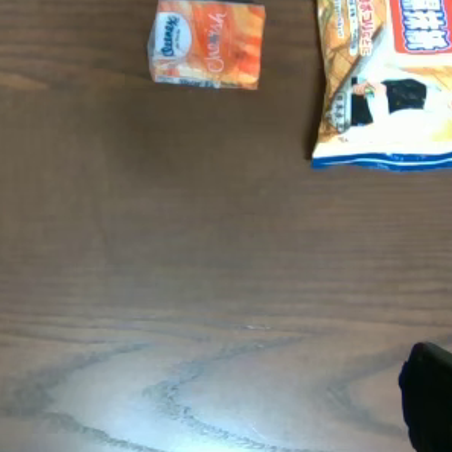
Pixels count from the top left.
Query: Tell me how far into the scene the orange Kleenex pack sits, measured from the camera.
A: 144.5 cm
B: 15.4 cm
C: 32.5 cm
D: 68.5 cm
Result: C
Query: How wide is the orange Kleenex pack, for grasping purposes?
A: 1.5 cm
B: 16.0 cm
C: 7.3 cm
D: 3.3 cm
Result: C
